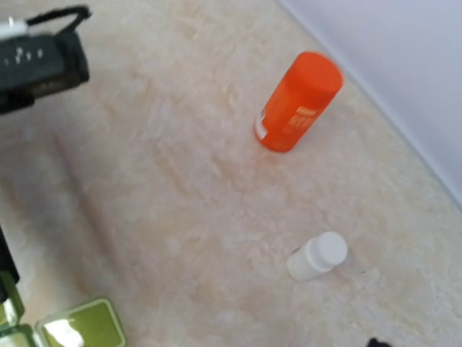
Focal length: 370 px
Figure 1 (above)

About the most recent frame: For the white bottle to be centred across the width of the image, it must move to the left.
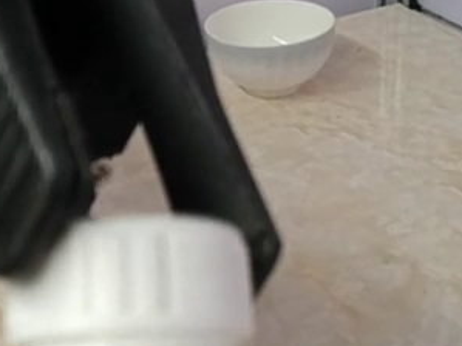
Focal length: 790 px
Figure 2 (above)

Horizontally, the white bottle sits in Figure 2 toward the left.
